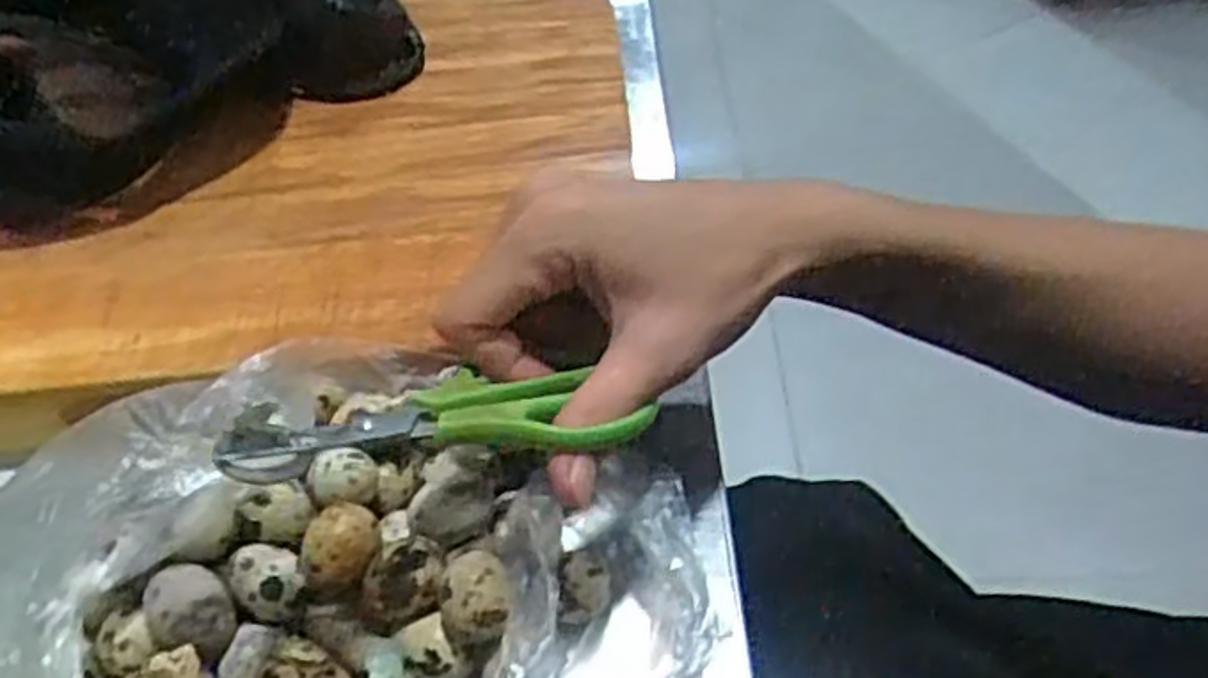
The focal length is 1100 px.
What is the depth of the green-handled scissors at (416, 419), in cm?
33.4
